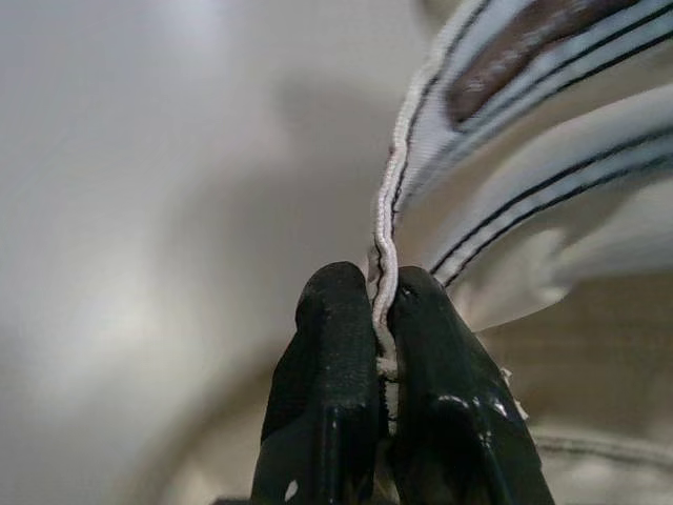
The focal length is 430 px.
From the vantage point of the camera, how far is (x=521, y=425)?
0.200 ft

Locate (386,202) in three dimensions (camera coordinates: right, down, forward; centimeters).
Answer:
(1.0, -1.0, 8.5)

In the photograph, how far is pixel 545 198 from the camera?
0.103m

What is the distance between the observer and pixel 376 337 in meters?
0.073

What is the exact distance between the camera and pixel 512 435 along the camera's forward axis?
0.194ft

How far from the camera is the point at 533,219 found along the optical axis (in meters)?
0.105

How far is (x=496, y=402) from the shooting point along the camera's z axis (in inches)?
2.39

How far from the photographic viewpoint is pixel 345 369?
6.2 centimetres

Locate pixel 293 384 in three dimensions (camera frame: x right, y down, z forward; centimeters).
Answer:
(-0.7, 1.9, 6.4)

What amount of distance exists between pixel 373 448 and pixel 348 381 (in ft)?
0.033

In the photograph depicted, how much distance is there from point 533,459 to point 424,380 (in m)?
0.018

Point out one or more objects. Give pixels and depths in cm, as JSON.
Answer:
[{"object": "shirt", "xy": [391, 189], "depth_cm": 8.4}]

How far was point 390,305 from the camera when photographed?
77 mm
